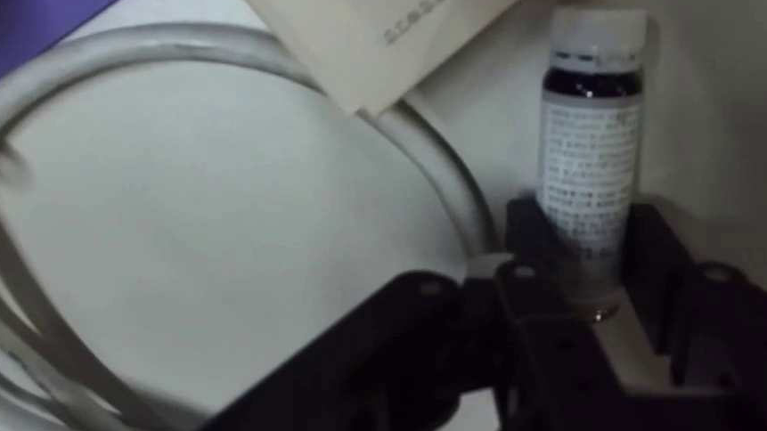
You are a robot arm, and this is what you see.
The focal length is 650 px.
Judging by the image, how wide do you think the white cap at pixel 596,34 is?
1.4 cm.
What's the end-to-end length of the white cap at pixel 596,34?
2.1 cm.
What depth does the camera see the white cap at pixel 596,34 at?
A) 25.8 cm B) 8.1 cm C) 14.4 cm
C
